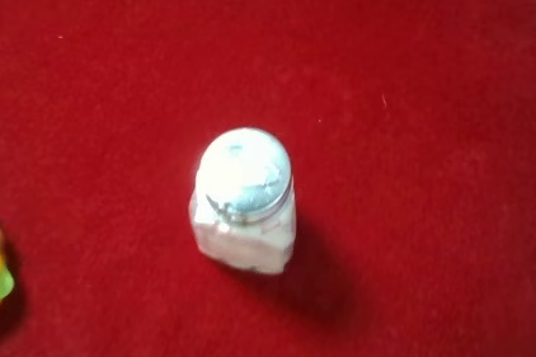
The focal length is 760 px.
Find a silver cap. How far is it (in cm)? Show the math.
Position in the image: (244, 174)
Opposite edges: (211, 143), (280, 205)
Apparent size = sqrt((280 - 211)^2 + (205 - 143)^2) = 93 px
Physical size ≈ 3.1 cm
Depth = focal length * physical size / apparent size = 760 * 3.1 / 93 = 25.3 cm
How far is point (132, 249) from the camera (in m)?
0.327
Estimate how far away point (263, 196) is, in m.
0.250
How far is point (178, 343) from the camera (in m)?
0.310
